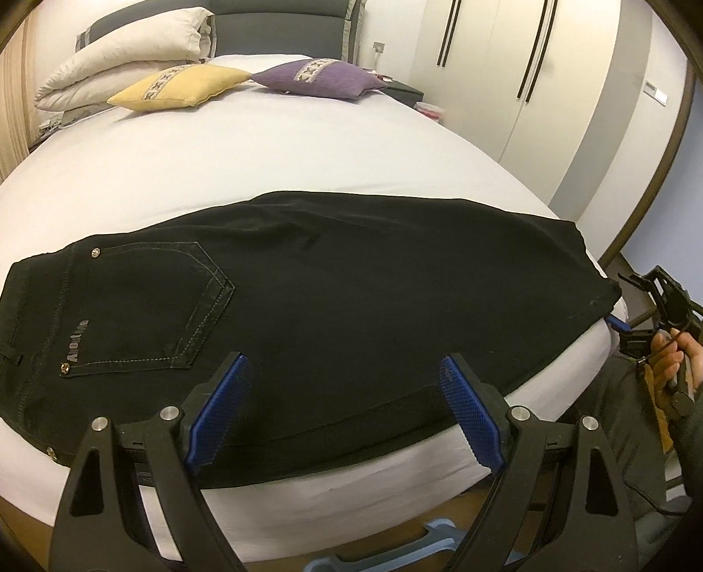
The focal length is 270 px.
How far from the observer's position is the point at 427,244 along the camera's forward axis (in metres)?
0.264

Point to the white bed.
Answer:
(245, 159)

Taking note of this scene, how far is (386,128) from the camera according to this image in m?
0.592

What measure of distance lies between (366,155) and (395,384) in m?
0.411

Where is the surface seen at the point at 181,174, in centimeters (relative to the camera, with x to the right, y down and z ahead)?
(-26.4, -17.6, 34.2)

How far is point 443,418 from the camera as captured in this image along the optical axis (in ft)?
0.505

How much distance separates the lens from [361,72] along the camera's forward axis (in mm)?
809

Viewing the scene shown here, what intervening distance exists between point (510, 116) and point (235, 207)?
1.606m

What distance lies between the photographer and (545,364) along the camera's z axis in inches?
7.62

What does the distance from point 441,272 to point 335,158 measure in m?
0.285

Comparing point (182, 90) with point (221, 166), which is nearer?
point (221, 166)

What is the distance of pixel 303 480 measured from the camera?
12.3cm

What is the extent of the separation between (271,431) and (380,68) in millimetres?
2413

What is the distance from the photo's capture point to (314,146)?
1.466 feet

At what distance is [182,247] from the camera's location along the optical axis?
0.203 meters

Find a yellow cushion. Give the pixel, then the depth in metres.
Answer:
(178, 86), 0.542 metres

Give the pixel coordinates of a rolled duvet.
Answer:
(125, 43)

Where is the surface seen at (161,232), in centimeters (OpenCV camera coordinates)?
(-17.8, -5.1, 20.9)

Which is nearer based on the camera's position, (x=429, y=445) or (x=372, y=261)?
(x=429, y=445)

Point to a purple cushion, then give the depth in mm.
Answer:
(320,77), 737 mm

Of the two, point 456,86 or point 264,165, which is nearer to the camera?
point 264,165
